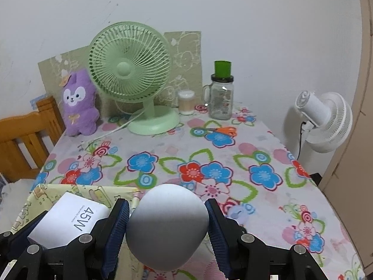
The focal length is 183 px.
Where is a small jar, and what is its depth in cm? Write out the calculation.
Location: (186, 101)
Opposite edges: (185, 89), (188, 114)
Span in pixels = sqrt((188 - 185)**2 + (114 - 89)**2) = 25 px
Actual span ~ 8.5 cm
Depth = focal length * actual span / span in pixels = 183 * 8.5 / 25 = 62.2 cm
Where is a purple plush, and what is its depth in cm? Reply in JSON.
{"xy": [78, 101], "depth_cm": 52.1}
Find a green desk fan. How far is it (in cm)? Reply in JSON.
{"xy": [132, 72], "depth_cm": 37.8}
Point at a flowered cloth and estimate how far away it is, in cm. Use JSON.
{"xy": [227, 161], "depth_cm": 41.1}
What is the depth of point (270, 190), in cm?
33.0
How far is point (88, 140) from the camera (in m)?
0.545
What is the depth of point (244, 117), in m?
0.572
